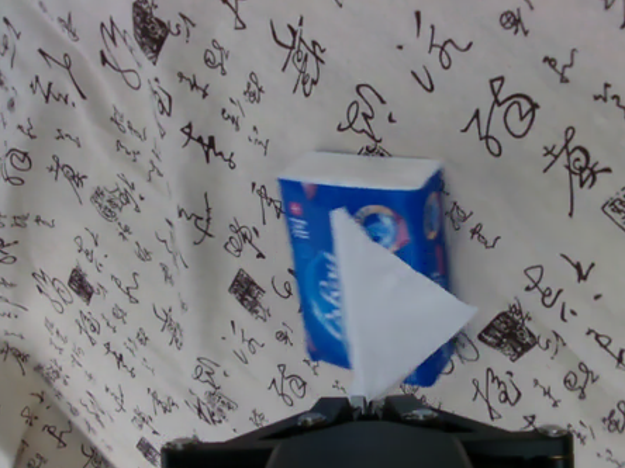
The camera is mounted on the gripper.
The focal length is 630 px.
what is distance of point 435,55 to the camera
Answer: Relative to the camera, point 435,55 sits at a depth of 340 millimeters.
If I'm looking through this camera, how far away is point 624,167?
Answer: The estimated depth of point 624,167 from the camera is 308 millimeters.
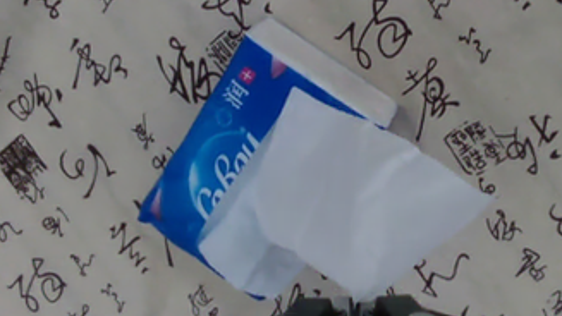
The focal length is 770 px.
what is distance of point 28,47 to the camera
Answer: Relative to the camera, point 28,47 sits at a depth of 507 millimeters.
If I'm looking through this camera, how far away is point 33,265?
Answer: The estimated depth of point 33,265 from the camera is 564 millimeters.
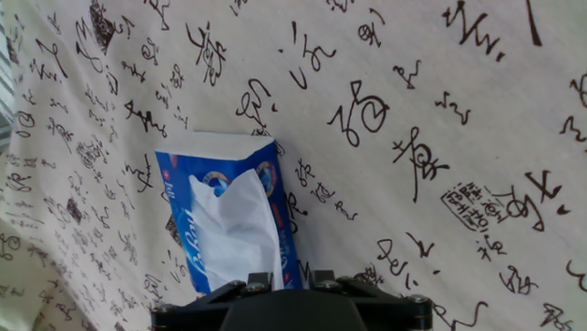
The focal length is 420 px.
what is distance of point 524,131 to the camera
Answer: Relative to the camera, point 524,131 sits at a depth of 219 millimeters.
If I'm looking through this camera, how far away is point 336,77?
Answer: The estimated depth of point 336,77 from the camera is 270 millimeters.
